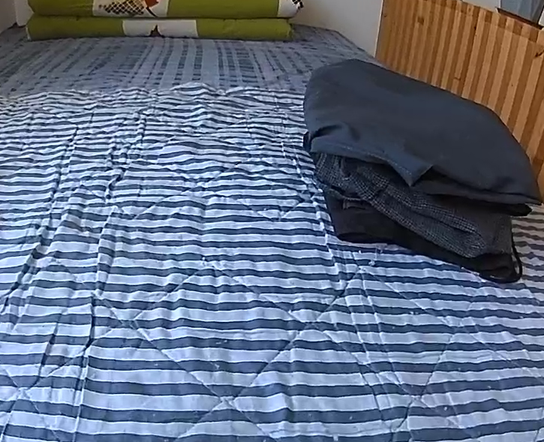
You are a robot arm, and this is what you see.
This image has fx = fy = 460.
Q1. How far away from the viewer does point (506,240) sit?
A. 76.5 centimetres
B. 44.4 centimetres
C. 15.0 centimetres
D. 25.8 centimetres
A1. B

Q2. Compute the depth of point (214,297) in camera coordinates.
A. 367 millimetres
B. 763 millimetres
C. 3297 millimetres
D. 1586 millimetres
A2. A

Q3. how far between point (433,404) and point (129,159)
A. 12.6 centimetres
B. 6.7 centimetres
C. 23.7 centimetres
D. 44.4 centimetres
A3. D

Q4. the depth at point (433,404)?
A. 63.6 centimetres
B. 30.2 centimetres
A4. B

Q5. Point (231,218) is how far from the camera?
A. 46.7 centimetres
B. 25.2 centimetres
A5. A

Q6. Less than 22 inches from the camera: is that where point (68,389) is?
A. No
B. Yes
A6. B

